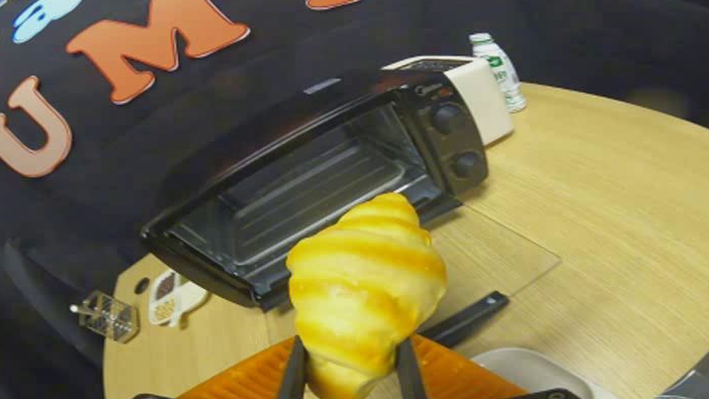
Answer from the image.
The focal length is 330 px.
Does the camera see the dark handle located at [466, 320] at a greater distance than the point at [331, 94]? Nope
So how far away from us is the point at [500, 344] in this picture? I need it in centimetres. About 23.9 cm
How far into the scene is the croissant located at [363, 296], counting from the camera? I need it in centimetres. About 12.2 cm
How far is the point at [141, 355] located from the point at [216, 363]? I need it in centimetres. About 21.5 cm
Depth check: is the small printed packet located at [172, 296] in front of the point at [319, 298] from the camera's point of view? Nope
